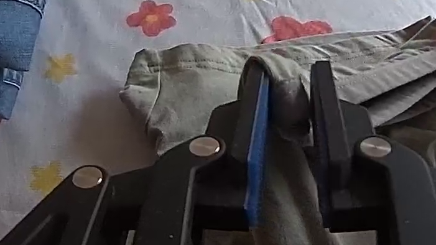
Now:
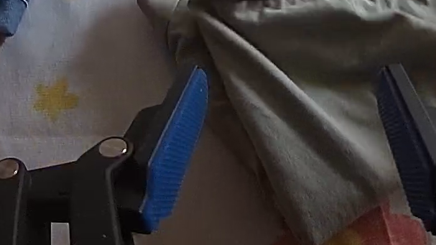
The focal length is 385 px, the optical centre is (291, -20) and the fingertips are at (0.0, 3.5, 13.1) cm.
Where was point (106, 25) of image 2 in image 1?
[92, 111]
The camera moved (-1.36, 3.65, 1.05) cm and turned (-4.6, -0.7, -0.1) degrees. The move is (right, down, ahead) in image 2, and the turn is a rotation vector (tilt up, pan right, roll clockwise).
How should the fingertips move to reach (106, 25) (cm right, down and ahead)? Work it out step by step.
In image 1: (92, 111)
Lens distortion: too large to triangulate
Depth ≈ 18.9 cm
Right of the camera ≈ -10.0 cm
Down from the camera ≈ 2.4 cm
Offset = (right, down, depth) - fingertips = (-10.0, 2.4, 18.9) - (0.0, 3.5, 13.1) = (-10.0, -1.1, 5.8) cm
Would the fingertips close on that exact spot? no
